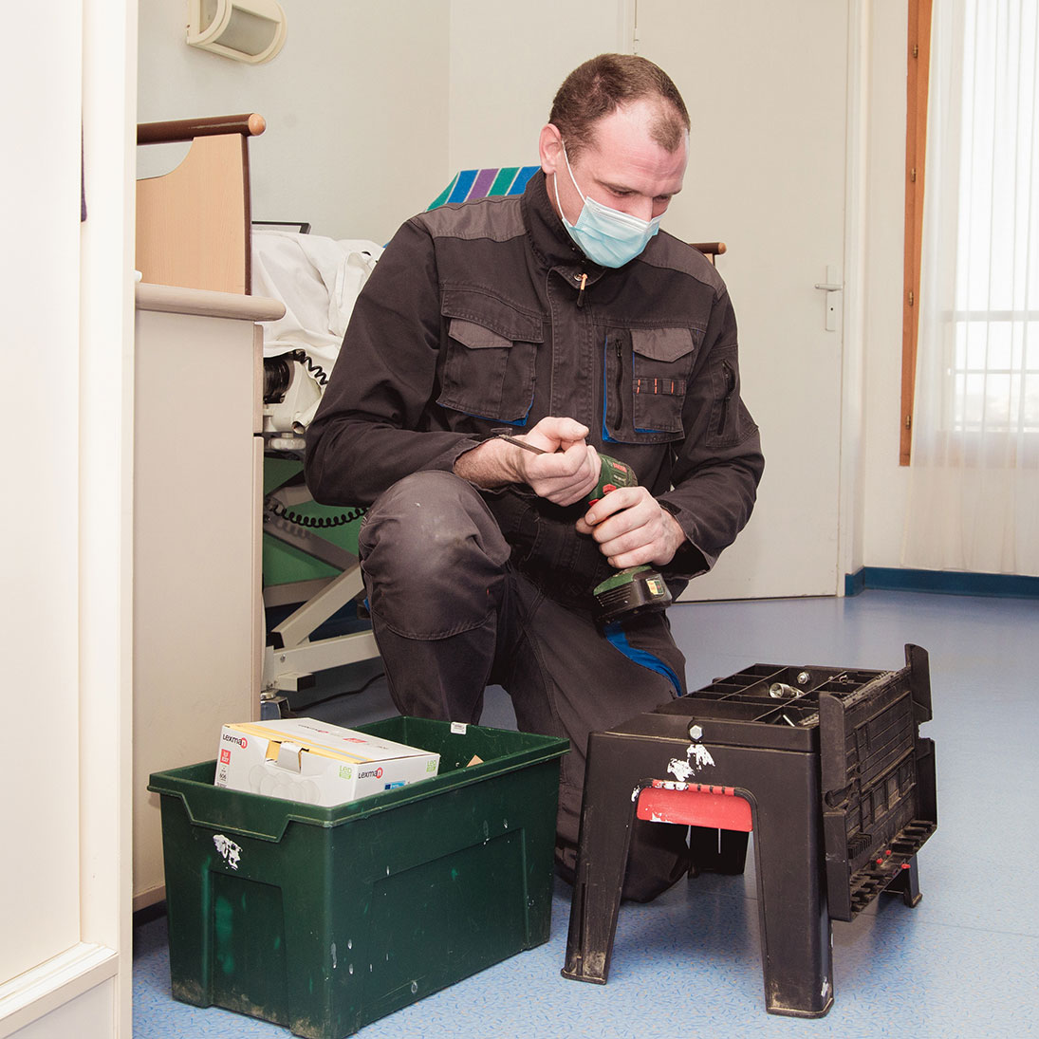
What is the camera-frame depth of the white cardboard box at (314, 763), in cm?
113.5
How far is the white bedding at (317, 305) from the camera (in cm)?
236.5
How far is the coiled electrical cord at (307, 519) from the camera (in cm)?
250.4
